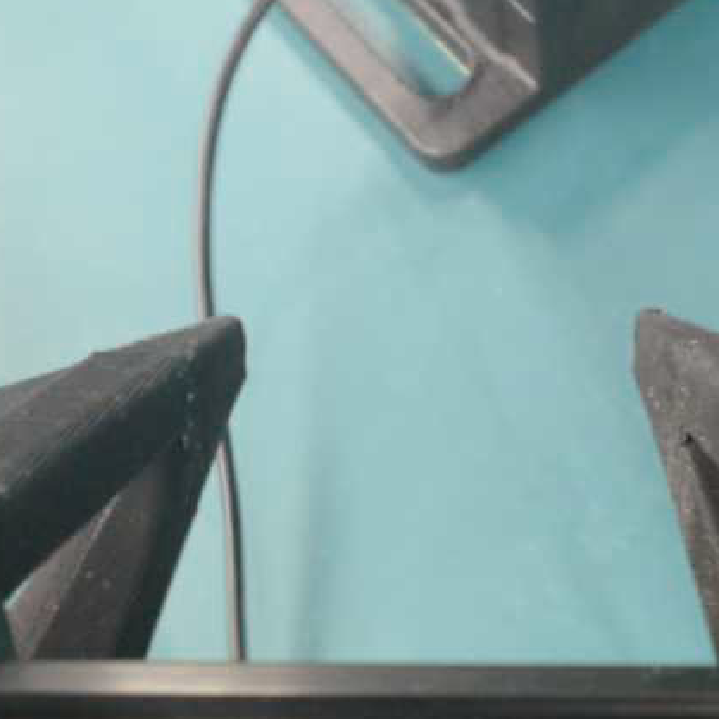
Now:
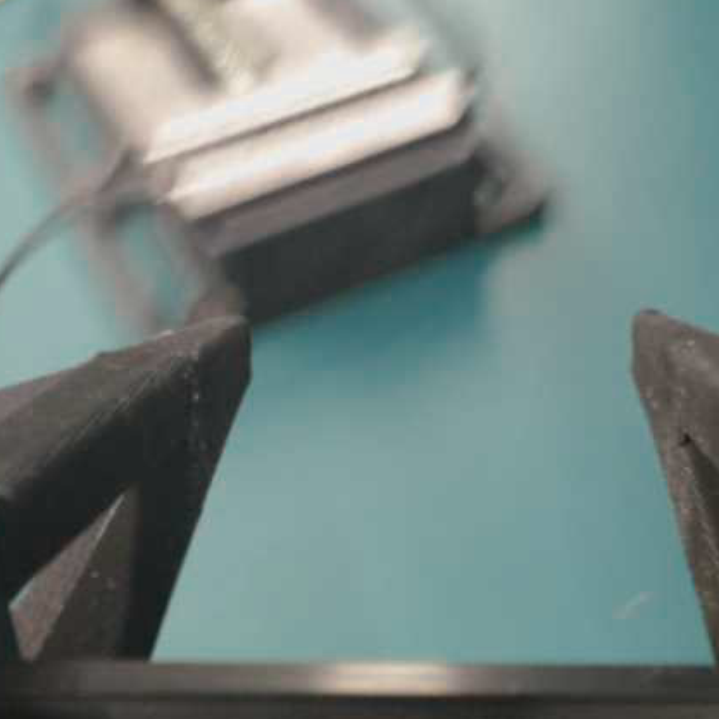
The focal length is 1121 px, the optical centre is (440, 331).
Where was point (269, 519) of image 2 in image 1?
[583, 396]
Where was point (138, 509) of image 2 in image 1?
on the gripper
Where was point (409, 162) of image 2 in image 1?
out of view
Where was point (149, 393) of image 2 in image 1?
on the gripper
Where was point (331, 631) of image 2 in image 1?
out of view
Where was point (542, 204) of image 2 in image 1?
out of view
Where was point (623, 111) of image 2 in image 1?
out of view
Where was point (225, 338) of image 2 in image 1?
on the gripper
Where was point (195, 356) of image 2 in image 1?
on the gripper
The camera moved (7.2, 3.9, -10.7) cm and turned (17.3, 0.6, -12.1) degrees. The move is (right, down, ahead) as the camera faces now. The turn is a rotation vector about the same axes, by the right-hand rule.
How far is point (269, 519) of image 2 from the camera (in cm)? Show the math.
Same point in image 1: (583, 396)
Lens distortion: small
Corrected for the turn = (583, 396) rotated by (-17.3, -0.6, 12.1) degrees = (525, 780)
Shift in y = 780 - 519 = 261 px
Pixels from centre = 780 - 331 = 449 px
Depth = (focal length × move down - pixels from centre × move ahead) / shift = (1121 × 3.9 - 449 × (-10.7)) / 261 = (4371.9 - (-4804.3)) / 261 = 9176.2 / 261 = 35.2 cm
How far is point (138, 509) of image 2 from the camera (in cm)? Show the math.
Same point in image 1: it moves with the camera, so can't triangulate
Depth by eye ≈ 12.2 cm
